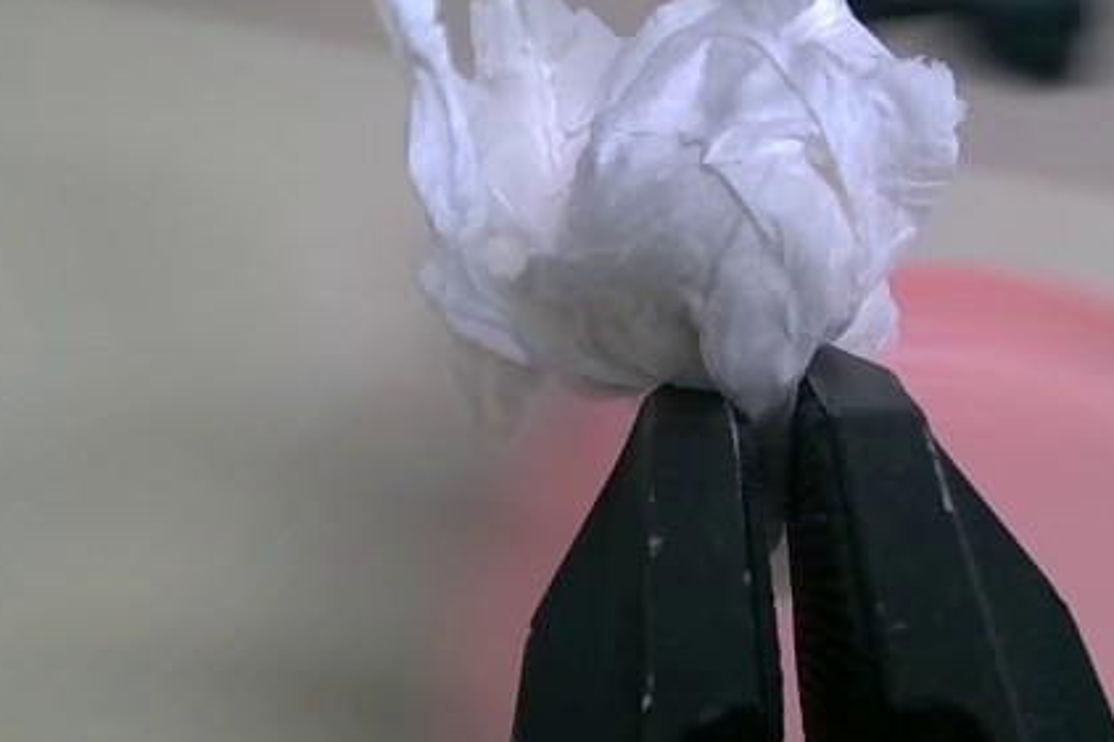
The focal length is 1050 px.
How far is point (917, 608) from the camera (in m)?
0.063
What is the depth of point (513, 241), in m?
0.099
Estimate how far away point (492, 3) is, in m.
0.114
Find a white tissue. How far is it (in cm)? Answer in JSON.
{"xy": [685, 202], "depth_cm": 8.3}
